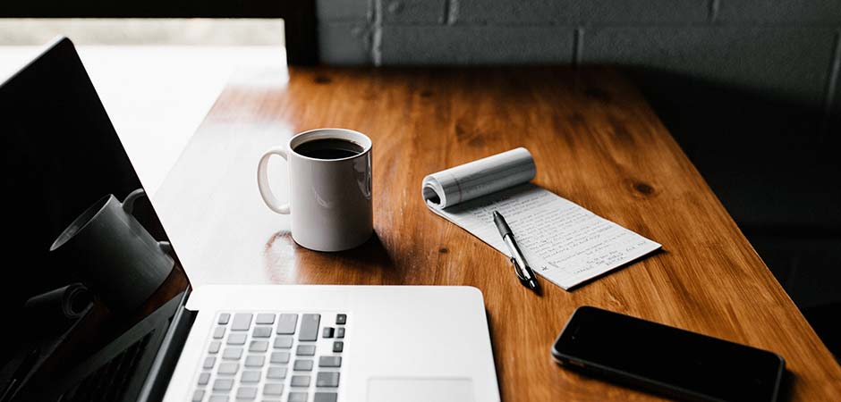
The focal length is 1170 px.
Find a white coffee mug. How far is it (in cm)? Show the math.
Location: (324, 192)
Edge pixels: (300, 133), (348, 248)
Size in pixels = sqrt((348 - 300)^2 + (248 - 133)^2) = 125 px
Real size ≈ 11.6 cm
Distance from the camera = focal length * real size / size in pixels = 1170 * 11.6 / 125 = 108.6 cm
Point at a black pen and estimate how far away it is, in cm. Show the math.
Location: (516, 255)
Edge pixels: (494, 211), (535, 292)
Size in pixels = sqrt((535 - 494)^2 + (292 - 211)^2) = 91 px
Real size ≈ 8.4 cm
Distance from the camera = focal length * real size / size in pixels = 1170 * 8.4 / 91 = 108.0 cm
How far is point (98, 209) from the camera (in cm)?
91.9
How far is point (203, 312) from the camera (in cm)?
100.3
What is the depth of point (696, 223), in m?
1.165
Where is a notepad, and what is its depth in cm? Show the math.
Location: (532, 219)
Edge pixels: (430, 174), (629, 262)
Size in pixels = sqrt((629 - 430)^2 + (262 - 174)^2) = 218 px
Real size ≈ 21.7 cm
Distance from the camera = focal length * real size / size in pixels = 1170 * 21.7 / 218 = 116.5 cm
